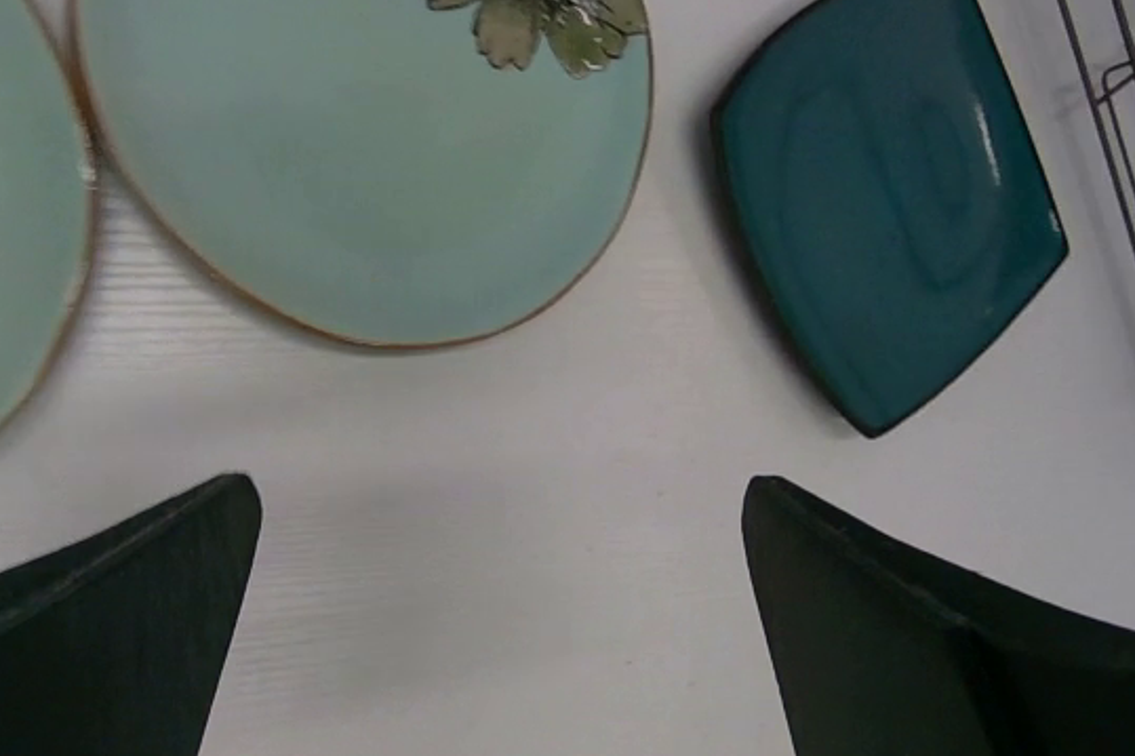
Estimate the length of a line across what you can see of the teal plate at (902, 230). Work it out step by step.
Physical size ≈ 18.3 cm
Opposite edges: (812, 5), (959, 373)
Size in pixels = √((959 - 812)² + (373 - 5)²) = 396 px
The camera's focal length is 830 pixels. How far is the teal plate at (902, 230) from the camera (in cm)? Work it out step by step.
Depth = focal length · physical size / size in pixels = 830 · 18.3 / 396 = 38.4 cm
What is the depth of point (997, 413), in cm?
43.4
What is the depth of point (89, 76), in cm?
24.0
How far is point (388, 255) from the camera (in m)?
0.294
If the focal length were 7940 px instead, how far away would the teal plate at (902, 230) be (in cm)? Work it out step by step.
Depth = focal length · physical size / size in pixels = 7940 · 18.3 / 396 = 366.9 cm
